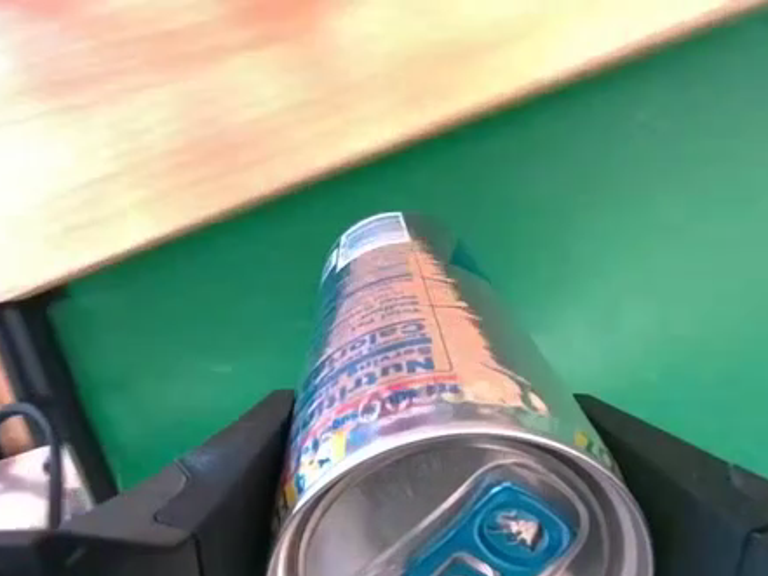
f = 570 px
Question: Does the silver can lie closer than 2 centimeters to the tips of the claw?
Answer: No

